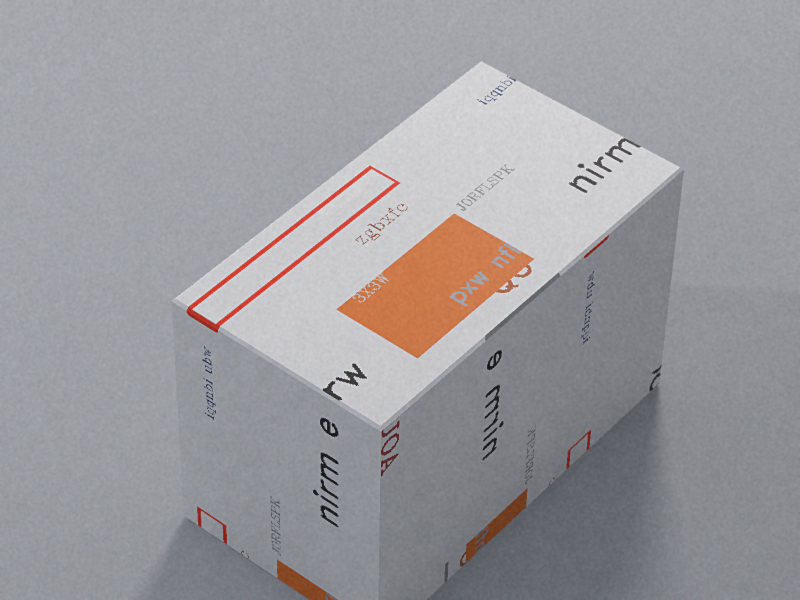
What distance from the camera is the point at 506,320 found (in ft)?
2.25

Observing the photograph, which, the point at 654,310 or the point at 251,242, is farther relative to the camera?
the point at 654,310

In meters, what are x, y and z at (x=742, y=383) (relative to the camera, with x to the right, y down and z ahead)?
(0.097, 0.024, 0.786)

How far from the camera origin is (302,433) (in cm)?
68.4

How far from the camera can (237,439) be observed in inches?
27.80

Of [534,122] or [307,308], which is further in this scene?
[534,122]

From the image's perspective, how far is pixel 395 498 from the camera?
2.243ft

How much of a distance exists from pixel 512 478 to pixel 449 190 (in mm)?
78

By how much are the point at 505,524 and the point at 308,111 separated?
180 millimetres

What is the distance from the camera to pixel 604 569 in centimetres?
73.7

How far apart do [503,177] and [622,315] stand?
0.168 ft

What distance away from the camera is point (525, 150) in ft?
2.40

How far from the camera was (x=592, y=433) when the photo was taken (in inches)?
30.05

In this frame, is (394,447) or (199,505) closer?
(394,447)

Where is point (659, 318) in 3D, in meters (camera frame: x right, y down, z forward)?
(0.071, 0.005, 0.763)

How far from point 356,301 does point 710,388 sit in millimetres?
138

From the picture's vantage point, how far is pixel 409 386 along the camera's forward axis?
67.0 centimetres

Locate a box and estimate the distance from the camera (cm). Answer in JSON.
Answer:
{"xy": [424, 342], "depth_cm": 68.0}
